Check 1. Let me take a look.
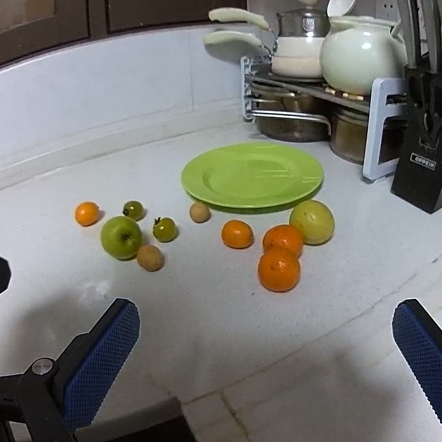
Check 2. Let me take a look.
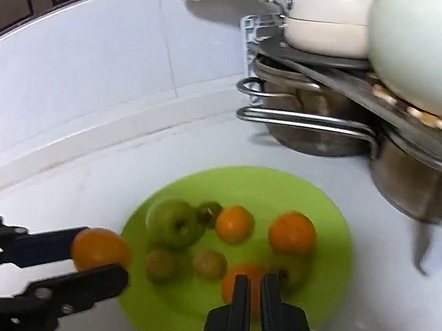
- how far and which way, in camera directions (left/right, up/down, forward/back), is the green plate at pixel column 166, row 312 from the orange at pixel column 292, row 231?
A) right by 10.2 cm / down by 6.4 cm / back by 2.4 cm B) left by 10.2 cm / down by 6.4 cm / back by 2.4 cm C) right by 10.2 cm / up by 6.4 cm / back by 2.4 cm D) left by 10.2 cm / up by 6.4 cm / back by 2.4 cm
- B
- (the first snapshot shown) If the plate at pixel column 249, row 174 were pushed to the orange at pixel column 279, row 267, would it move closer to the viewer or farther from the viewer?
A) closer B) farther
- A
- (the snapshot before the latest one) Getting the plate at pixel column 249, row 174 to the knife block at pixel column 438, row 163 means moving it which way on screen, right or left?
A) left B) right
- B
